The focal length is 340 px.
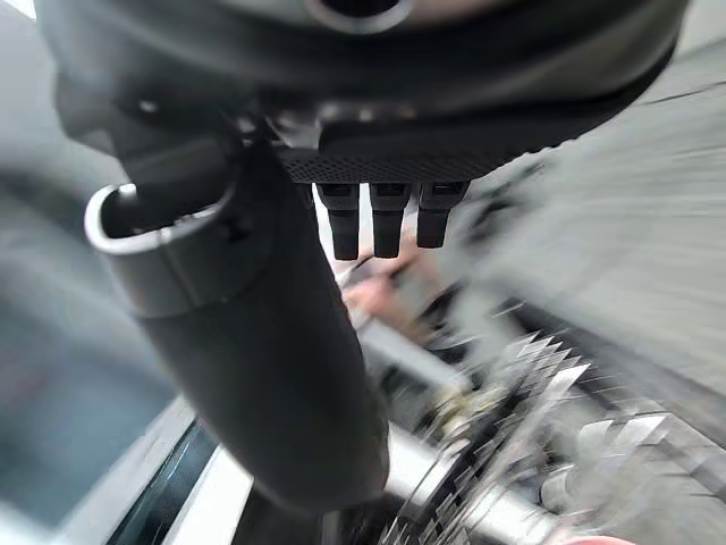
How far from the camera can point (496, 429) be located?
420 mm

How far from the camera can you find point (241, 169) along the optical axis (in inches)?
2.01

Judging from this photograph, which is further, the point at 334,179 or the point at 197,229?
the point at 334,179

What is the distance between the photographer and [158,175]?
0.05 metres

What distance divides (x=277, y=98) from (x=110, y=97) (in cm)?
2.2

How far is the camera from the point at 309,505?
0.08 metres

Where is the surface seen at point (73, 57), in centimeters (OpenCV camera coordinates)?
(-3.7, -2.8, 4.2)

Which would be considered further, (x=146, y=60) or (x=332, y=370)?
(x=332, y=370)

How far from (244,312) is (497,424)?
17.55 inches

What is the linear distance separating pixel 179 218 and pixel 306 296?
0.078 feet

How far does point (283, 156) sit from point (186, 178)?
0.02 meters

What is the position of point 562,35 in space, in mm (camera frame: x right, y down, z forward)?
(23, -29, 41)

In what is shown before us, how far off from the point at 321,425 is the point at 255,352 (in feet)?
0.07

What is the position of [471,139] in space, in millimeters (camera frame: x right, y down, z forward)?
(17, -22, 55)

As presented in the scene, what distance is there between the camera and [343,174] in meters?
0.08

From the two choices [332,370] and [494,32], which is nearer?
[494,32]

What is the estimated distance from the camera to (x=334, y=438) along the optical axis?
71 millimetres

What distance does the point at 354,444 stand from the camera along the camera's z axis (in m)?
0.07

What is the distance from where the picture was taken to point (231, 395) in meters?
0.06

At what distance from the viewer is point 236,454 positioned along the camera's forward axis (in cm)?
6.9

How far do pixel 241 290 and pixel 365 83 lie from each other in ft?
0.12
